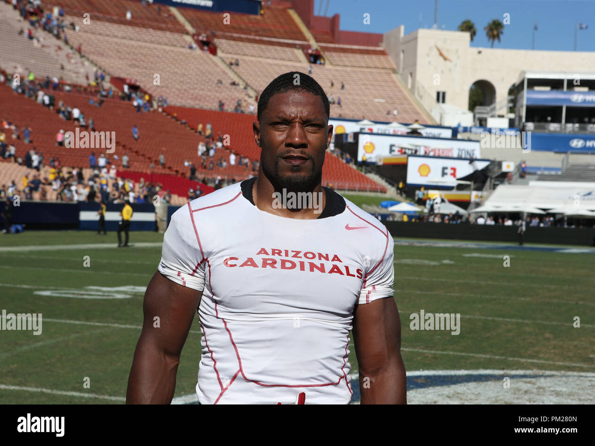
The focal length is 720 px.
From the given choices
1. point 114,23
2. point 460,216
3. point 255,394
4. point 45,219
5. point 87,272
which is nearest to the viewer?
point 255,394

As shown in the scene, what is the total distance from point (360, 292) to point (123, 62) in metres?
53.8

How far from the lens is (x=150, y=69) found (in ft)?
181

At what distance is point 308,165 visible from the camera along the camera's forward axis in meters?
2.54

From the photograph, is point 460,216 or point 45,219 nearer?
point 45,219

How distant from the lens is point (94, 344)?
26.2ft

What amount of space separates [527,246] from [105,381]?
85.7 feet

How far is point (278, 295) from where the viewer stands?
243 centimetres

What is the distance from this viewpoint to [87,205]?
3020cm

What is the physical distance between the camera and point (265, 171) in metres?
2.60

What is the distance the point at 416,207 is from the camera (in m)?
38.2

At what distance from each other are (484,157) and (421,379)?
49997 mm

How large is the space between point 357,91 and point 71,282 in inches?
2082

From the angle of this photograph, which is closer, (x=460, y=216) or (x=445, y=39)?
(x=460, y=216)

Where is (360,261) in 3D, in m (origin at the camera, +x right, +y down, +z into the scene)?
(0.22, 0.14, 2.57)

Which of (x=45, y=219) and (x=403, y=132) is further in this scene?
(x=403, y=132)

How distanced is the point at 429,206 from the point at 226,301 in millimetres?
39456

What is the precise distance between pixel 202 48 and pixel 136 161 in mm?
27314

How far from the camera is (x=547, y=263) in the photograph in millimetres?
21315

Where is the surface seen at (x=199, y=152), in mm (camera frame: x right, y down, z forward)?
(-5618, -4026, 41467)

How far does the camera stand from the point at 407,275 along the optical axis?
16485 millimetres

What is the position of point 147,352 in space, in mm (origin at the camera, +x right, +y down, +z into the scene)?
(-519, 449, 2506)

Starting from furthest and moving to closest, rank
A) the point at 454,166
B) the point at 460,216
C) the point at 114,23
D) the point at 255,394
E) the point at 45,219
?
the point at 114,23, the point at 454,166, the point at 460,216, the point at 45,219, the point at 255,394
